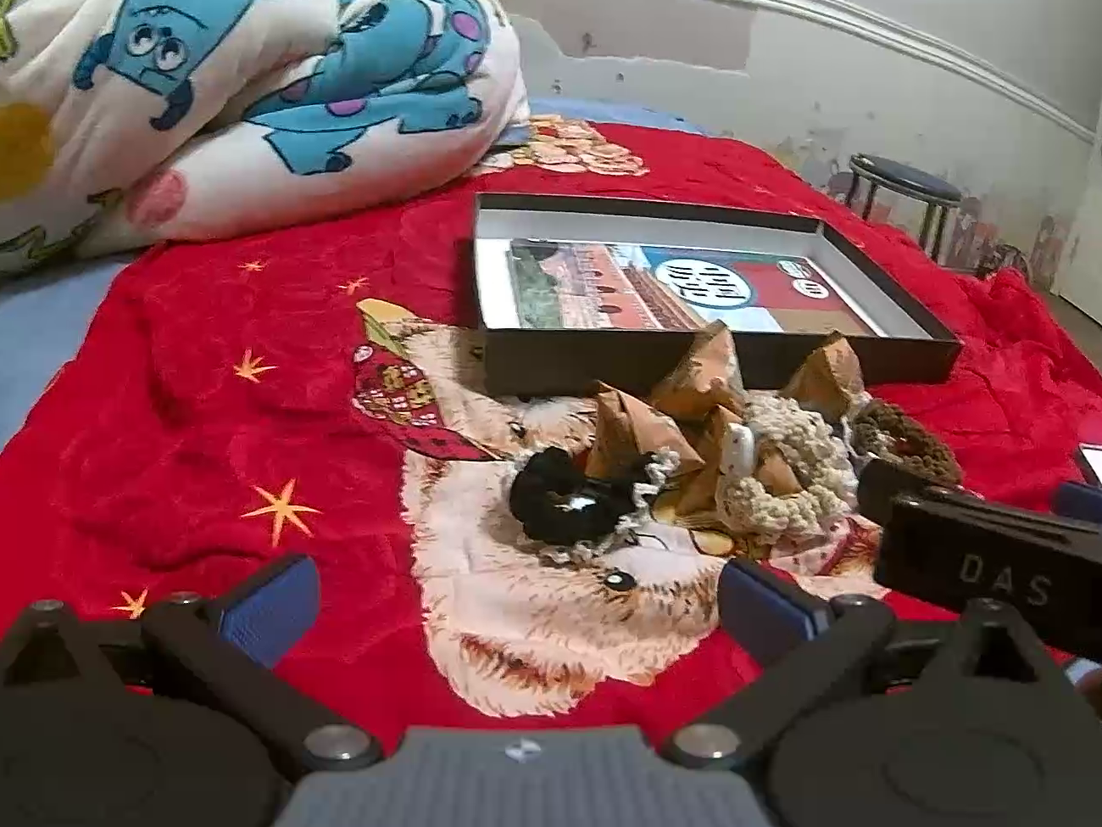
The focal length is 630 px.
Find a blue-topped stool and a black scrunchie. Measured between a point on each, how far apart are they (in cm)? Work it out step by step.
Blue-topped stool: pixel (915, 183), depth ≈ 119.8 cm
Black scrunchie: pixel (558, 505), depth ≈ 24.0 cm
Gap across the image ≈ 105.4 cm
Depth gap = 119.8 - 24.0 = 95.8 cm
Total distance = sqrt(gap across the image^2 + depth gap^2) = sqrt(105.4^2 + 95.8^2) = 142.4 cm
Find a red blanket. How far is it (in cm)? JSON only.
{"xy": [209, 436], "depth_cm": 26.6}
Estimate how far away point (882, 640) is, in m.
0.079
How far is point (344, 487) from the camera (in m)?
0.272
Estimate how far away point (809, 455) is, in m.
0.265
